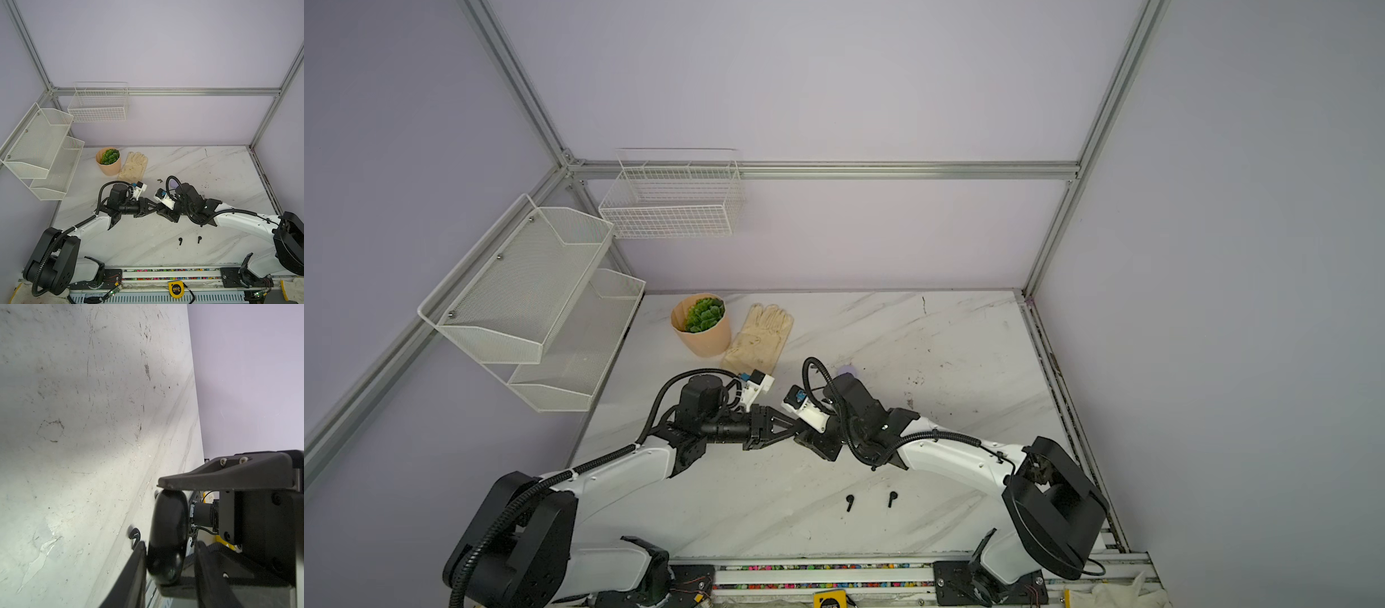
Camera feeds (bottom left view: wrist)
Measured from the fingertips, the case at pixel <169, 527> is 0.6 inches away.
